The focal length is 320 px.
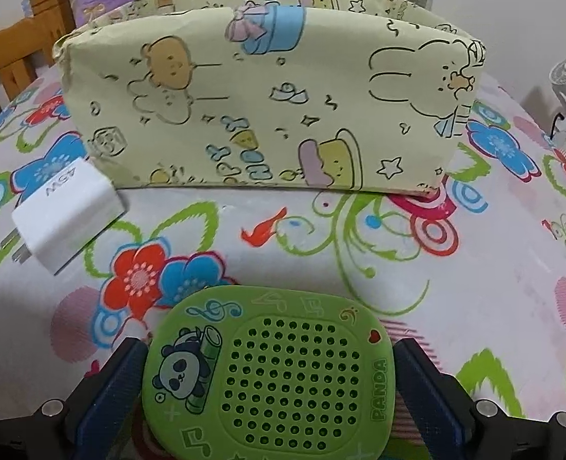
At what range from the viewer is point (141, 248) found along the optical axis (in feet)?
0.489

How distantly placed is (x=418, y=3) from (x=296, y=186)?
0.400m

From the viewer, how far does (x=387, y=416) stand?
0.091m

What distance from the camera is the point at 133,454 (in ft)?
0.288

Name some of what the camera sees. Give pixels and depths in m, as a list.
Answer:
- green panda speaker (268, 396): 0.095 m
- big yellow cartoon-print box (268, 109): 0.130 m
- flowered tablecloth (504, 293): 0.136 m

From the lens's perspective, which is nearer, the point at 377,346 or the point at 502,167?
the point at 377,346

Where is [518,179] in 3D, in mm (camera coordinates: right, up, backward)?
(189, 44, -200)

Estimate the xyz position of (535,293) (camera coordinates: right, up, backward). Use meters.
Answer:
(0.146, -0.033, -0.136)

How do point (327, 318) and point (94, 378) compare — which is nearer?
point (94, 378)

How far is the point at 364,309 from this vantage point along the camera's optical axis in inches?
4.58

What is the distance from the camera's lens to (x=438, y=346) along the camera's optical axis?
0.120 metres

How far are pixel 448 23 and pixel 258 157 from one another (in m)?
0.128

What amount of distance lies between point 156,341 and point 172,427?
0.109ft

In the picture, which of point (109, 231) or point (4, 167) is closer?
point (109, 231)

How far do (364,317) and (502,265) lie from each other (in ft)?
0.331

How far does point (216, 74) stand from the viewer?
115 millimetres

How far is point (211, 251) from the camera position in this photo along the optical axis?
148 mm

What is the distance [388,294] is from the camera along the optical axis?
136 millimetres
